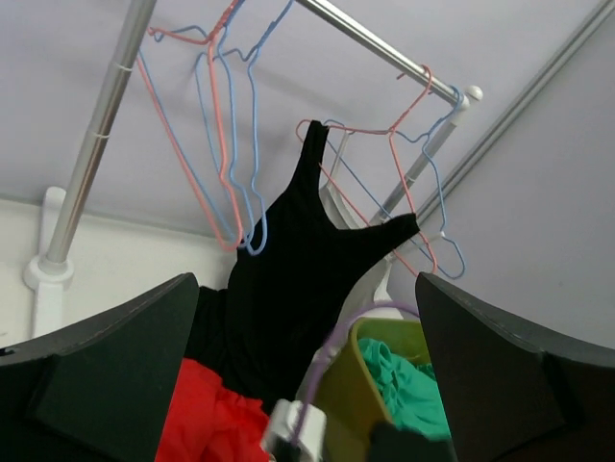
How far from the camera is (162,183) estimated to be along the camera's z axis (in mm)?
728

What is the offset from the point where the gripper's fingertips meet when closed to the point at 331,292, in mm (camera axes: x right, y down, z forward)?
(35, 69, 442)

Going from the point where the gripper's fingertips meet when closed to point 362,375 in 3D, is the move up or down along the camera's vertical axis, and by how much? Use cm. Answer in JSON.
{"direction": "down", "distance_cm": 17.1}

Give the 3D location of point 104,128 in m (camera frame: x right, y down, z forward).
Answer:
(-0.230, -0.121, 0.419)

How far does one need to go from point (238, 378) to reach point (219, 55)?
50.8cm

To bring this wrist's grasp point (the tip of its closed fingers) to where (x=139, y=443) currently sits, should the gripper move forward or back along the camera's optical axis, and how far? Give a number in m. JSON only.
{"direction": "back", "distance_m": 0.049}

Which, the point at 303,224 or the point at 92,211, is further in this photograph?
the point at 92,211

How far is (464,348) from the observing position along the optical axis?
0.104 metres

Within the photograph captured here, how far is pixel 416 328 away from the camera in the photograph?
2.250 ft

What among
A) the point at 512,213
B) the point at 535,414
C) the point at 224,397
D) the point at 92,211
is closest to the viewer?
the point at 535,414

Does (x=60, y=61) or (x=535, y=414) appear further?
(x=60, y=61)

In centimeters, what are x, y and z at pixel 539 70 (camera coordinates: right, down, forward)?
(54.3, -39.1, 88.0)

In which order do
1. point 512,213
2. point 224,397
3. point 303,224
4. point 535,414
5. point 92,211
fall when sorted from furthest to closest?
point 512,213 → point 92,211 → point 303,224 → point 224,397 → point 535,414

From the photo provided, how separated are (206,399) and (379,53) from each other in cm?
50.3

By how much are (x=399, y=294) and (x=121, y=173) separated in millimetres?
797

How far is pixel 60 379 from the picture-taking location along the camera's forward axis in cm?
6.9

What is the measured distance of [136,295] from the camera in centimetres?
60.7

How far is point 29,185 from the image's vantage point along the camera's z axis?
63.3cm

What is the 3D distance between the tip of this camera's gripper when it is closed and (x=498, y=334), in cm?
7.8

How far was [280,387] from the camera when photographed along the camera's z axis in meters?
0.599

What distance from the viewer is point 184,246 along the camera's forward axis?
0.754 m

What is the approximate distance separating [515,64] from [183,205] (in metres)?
0.798

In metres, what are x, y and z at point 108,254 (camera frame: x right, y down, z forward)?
(-0.343, 0.030, 0.638)

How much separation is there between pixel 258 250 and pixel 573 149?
0.719 metres

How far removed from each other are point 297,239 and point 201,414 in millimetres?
300

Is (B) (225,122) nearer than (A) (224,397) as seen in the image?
No

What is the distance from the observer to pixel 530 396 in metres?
0.073
